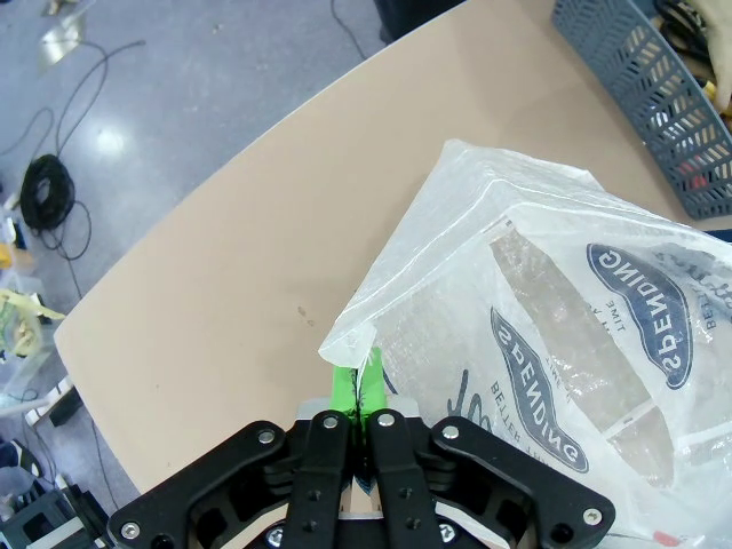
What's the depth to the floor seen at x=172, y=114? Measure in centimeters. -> The floor seen at x=172, y=114 sits about 138.5 cm away.
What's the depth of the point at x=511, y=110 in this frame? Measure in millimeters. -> 358 mm from the camera.
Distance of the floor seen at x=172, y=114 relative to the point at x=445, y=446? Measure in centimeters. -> Looks like 163.7 cm.
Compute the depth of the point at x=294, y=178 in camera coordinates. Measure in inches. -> The depth is 15.2 in.
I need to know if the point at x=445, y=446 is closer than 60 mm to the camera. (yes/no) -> no
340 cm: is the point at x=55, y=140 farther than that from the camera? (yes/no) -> no
